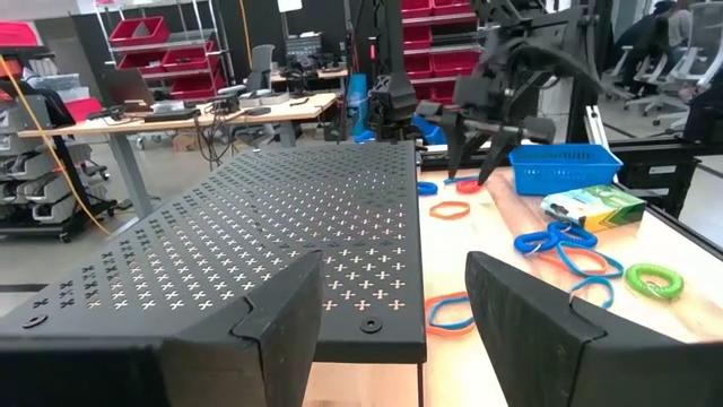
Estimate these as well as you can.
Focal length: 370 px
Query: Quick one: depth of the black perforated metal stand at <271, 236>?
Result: 9.3 inches
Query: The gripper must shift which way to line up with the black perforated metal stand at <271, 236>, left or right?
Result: Left
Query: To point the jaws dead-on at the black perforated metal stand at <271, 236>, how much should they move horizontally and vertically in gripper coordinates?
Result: 2.8 inches left; 1.7 inches down
